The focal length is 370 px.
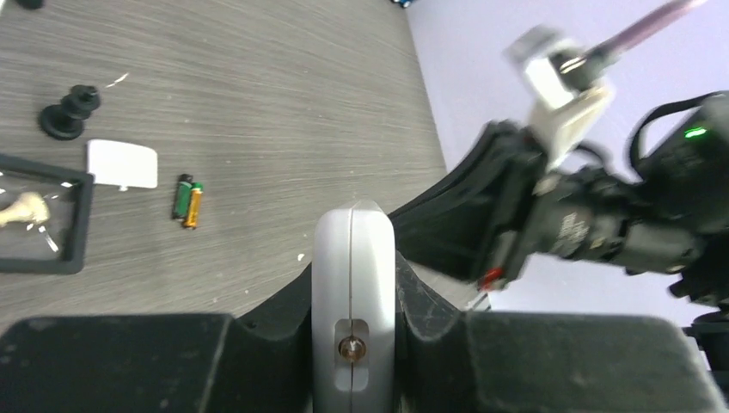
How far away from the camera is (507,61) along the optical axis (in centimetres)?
78.0

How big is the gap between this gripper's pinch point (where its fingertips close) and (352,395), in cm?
8.3

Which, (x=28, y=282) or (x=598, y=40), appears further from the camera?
(x=598, y=40)

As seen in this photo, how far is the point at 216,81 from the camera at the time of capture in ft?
1.273

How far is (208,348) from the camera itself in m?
0.032

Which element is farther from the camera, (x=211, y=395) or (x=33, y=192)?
(x=33, y=192)

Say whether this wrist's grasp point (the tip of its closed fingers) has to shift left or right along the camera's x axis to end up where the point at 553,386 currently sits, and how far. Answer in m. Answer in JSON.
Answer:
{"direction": "right", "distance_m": 0.019}

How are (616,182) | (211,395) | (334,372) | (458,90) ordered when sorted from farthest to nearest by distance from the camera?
1. (458,90)
2. (616,182)
3. (334,372)
4. (211,395)

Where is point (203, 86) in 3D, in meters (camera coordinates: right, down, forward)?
(-0.163, -0.122, 0.374)

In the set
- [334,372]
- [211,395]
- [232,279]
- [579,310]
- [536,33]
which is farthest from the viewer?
[579,310]

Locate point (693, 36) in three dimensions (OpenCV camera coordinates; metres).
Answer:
(0.557, -0.289, 0.623)

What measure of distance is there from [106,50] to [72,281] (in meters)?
0.190

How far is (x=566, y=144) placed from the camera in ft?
0.672

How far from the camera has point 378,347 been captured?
68mm

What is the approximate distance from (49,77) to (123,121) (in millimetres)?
53

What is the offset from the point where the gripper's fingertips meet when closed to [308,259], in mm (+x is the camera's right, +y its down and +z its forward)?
(-63, 43, 288)

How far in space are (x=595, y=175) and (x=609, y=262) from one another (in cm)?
5.7

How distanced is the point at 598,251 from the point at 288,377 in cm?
23.9

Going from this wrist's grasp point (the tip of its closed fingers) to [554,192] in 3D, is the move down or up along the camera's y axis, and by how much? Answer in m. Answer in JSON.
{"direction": "up", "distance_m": 0.027}

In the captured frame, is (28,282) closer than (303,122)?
Yes

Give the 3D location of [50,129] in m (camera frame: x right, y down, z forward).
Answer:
(-0.217, -0.054, 0.253)

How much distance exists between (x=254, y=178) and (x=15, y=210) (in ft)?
0.659

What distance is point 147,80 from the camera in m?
0.328

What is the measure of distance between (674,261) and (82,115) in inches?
15.56

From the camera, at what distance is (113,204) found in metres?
0.282

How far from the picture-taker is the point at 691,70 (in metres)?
0.627

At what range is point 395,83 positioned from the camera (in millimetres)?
742
